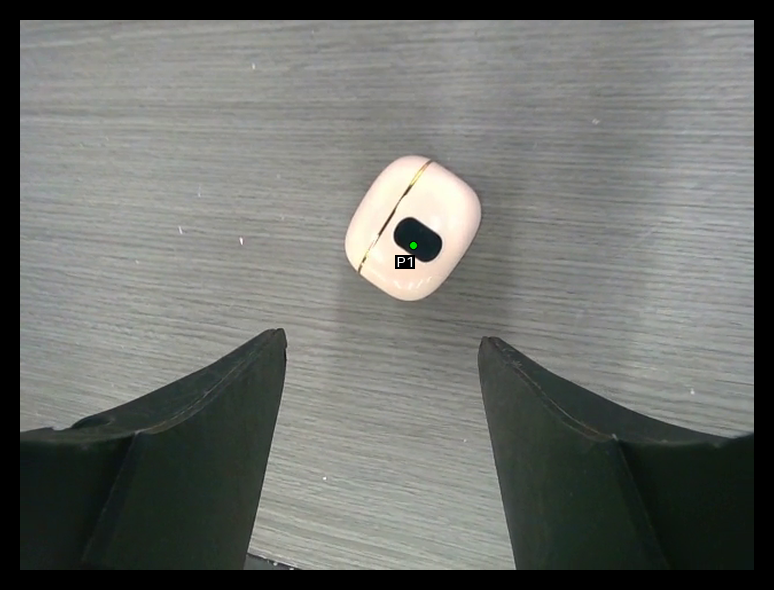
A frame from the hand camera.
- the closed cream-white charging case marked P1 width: 4 centimeters
